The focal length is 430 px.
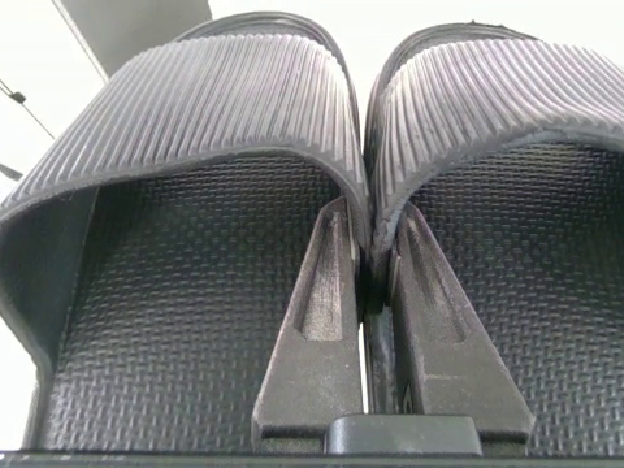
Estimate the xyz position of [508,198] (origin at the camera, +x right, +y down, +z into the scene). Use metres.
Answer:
(0.062, -0.011, 0.131)

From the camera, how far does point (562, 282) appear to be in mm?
124

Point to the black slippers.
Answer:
[185, 312]

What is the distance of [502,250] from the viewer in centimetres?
13.0

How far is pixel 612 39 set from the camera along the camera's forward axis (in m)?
0.326

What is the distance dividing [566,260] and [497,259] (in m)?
0.021

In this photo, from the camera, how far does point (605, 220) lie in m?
0.126

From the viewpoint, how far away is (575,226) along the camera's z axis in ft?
0.420

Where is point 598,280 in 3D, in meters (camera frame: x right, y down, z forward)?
(0.087, 0.014, 0.122)

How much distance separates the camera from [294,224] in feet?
0.436

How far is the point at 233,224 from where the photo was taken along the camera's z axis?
0.440 feet

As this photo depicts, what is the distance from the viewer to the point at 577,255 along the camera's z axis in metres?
0.126
